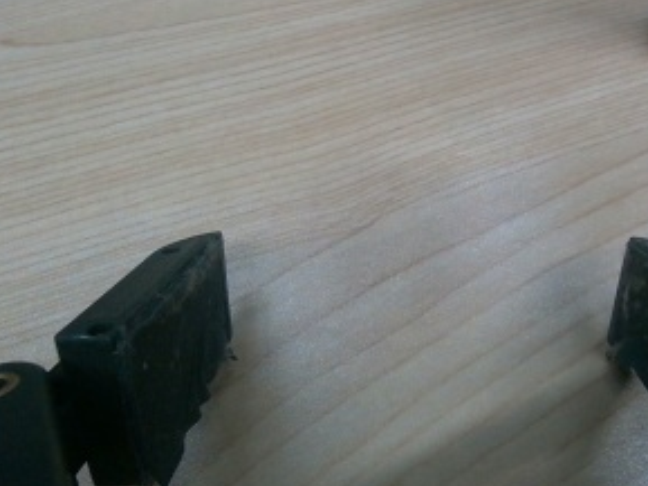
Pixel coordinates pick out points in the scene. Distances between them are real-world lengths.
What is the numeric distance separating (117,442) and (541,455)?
71 millimetres

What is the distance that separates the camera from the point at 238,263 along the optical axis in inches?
4.34

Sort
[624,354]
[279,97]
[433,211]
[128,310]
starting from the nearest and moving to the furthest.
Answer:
[128,310], [624,354], [433,211], [279,97]

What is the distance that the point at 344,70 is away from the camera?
0.135 metres

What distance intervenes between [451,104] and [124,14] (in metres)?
0.101

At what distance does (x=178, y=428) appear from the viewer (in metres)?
0.073

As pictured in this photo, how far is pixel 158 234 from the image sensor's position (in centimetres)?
11.5

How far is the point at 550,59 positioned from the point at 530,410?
0.319 feet

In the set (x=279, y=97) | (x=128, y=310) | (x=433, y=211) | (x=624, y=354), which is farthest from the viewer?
(x=279, y=97)

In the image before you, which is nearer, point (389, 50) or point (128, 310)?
point (128, 310)

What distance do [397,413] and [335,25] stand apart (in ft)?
0.361

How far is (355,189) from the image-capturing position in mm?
117

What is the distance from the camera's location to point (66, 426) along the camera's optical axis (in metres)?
0.064

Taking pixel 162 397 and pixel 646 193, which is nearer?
pixel 162 397

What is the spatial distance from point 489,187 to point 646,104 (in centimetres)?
5.3

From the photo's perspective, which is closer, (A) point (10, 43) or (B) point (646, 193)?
(B) point (646, 193)

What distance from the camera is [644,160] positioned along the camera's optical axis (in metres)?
0.114

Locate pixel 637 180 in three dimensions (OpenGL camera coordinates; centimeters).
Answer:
(7.7, 1.5, -11.1)

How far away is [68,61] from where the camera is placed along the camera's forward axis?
0.144m

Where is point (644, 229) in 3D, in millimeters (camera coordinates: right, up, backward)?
(74, 3, -105)

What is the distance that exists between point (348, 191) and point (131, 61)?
75 mm

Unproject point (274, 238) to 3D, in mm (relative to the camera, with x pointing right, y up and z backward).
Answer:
(-11, 1, -112)

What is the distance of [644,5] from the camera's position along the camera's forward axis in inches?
5.48
